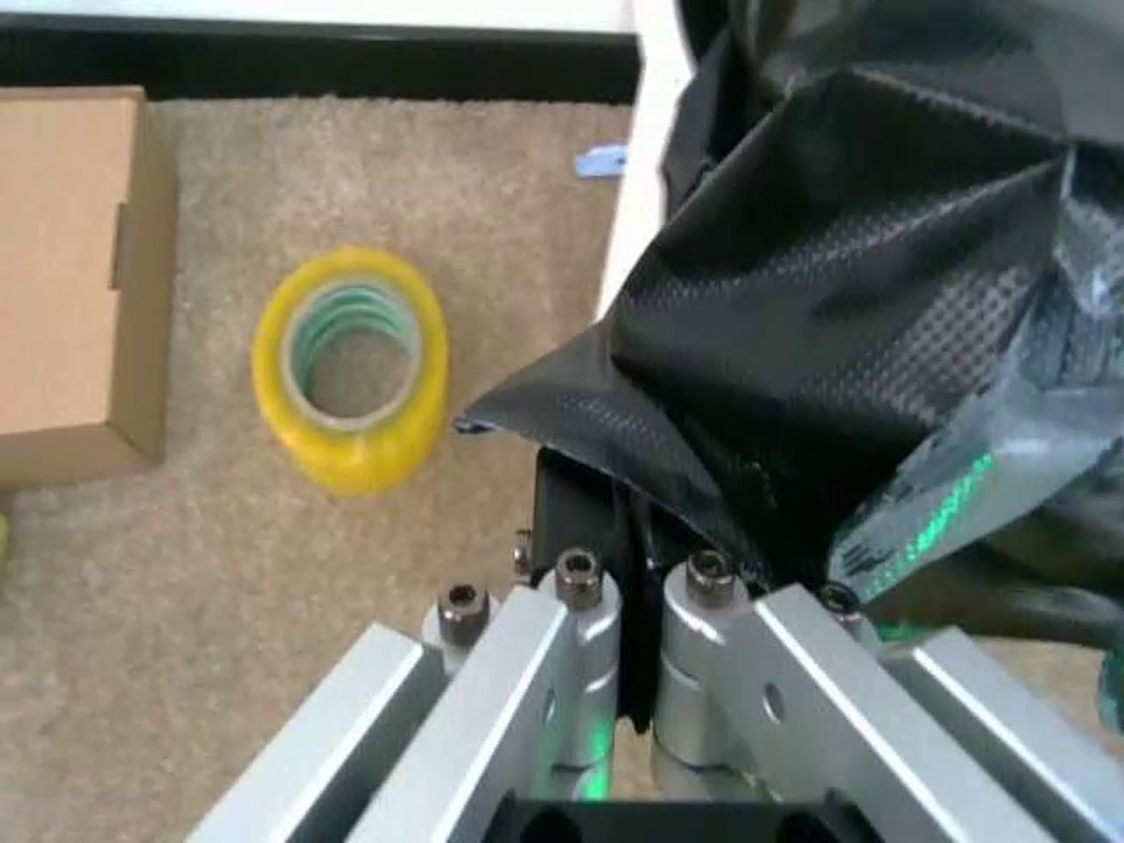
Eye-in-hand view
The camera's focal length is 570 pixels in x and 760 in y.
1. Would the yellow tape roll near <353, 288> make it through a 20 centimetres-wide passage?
Yes
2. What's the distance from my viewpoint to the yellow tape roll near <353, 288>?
Approximately 35.8 centimetres
